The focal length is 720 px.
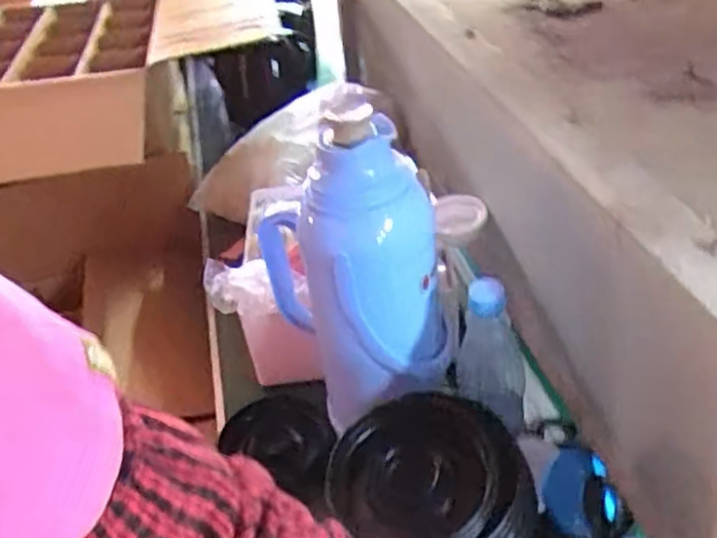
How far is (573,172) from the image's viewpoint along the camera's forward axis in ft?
1.965

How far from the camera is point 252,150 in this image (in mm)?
1151

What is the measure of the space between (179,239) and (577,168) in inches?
32.58

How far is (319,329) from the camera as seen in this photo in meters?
0.769

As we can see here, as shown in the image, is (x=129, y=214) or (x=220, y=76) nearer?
(x=129, y=214)

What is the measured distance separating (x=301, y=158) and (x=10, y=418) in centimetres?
86.2

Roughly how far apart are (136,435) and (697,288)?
34.9cm

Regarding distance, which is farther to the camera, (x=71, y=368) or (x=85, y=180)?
(x=85, y=180)

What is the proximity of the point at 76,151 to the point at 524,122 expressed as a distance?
69.8 cm

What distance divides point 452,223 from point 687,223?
0.375 meters

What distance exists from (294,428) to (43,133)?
614 mm

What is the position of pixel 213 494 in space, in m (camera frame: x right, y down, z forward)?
(-0.073, 0.113, 0.363)

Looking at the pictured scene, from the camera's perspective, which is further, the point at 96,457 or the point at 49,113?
the point at 49,113

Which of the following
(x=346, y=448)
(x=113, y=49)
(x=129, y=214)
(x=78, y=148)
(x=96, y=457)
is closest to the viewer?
(x=96, y=457)

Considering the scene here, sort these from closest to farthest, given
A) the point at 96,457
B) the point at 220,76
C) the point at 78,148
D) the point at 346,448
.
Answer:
the point at 96,457 < the point at 346,448 < the point at 78,148 < the point at 220,76

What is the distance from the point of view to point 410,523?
55.5cm

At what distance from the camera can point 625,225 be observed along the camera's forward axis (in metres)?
0.530

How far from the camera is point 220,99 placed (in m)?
1.631

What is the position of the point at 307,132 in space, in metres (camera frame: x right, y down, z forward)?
(-0.079, -0.211, 1.116)

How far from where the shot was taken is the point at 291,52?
152.9 cm

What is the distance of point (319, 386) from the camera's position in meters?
0.865

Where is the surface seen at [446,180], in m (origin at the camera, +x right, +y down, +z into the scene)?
(0.135, -0.135, 1.106)

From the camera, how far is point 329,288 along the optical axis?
68.3 centimetres
